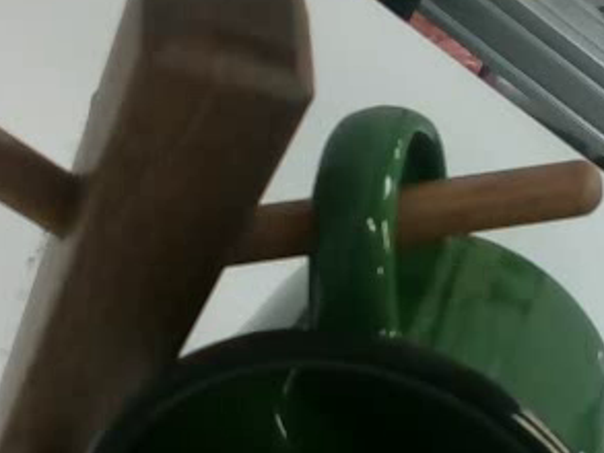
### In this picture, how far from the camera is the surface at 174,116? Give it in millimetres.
I'd say 170 mm.

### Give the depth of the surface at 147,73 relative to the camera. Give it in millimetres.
About 164 mm from the camera.

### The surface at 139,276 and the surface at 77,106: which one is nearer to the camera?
The surface at 139,276 is closest.

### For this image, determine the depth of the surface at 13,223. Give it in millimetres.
547 mm or so.

